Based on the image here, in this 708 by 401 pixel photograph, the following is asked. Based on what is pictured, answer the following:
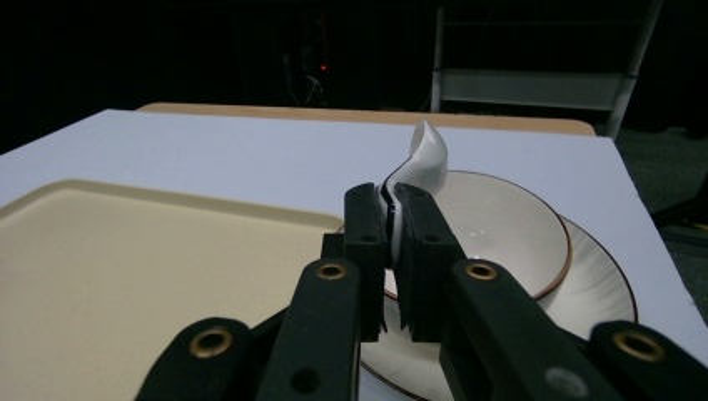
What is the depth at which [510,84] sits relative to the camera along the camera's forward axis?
1.553m

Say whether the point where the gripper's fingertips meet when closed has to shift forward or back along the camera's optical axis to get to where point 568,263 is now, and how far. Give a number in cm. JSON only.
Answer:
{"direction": "forward", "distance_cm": 5.3}

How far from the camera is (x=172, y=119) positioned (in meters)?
0.578

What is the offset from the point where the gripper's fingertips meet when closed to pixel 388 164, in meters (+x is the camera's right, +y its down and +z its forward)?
(0.030, -0.046, 0.295)

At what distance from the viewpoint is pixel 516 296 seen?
0.063 m

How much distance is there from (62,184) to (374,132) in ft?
1.227

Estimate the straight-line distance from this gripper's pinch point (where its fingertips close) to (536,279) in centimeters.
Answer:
12.4

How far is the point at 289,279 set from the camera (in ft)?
0.886

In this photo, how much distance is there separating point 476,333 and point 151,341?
242mm

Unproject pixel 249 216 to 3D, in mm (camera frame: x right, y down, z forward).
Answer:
(-97, 15, 339)

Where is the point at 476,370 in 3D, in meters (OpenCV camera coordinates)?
(0.023, 0.032, 0.068)

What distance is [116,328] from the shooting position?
24.7cm

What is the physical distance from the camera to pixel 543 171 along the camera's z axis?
14.45 inches

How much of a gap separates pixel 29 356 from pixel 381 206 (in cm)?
27.2

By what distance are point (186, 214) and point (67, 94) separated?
0.893 meters

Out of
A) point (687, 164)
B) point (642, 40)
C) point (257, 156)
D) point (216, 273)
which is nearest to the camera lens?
point (216, 273)

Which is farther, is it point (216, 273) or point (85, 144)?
point (85, 144)

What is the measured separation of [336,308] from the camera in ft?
0.204

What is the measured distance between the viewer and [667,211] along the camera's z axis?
1.135 m

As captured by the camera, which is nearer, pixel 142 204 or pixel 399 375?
pixel 399 375

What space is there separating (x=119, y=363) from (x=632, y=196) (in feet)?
1.379

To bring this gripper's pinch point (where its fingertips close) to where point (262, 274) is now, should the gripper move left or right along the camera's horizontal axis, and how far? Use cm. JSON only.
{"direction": "left", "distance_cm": 7.8}

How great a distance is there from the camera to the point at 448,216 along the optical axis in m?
0.239

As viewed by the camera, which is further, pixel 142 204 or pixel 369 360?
pixel 142 204

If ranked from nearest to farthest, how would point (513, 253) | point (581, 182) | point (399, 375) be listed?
point (399, 375) < point (513, 253) < point (581, 182)

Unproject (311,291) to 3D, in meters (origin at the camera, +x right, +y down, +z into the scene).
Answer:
(-0.008, 0.017, 0.066)

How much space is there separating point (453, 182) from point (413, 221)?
158mm
